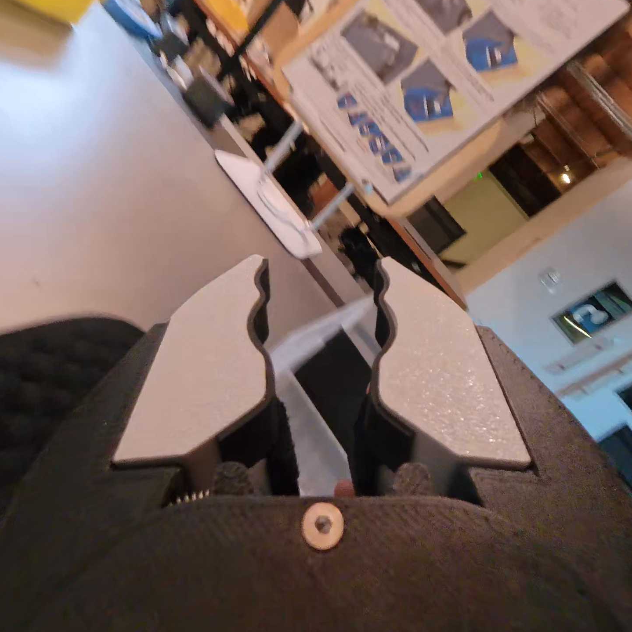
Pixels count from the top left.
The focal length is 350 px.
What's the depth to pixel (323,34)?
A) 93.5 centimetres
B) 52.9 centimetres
B)
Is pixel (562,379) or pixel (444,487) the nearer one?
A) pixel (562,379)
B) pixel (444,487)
B)
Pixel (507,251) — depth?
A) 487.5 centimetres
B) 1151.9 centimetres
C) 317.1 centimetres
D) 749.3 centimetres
A)
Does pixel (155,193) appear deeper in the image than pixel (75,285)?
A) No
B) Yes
B)
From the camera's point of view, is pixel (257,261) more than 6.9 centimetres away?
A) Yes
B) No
A)
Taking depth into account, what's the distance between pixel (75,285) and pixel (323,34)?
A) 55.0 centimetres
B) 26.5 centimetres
A)
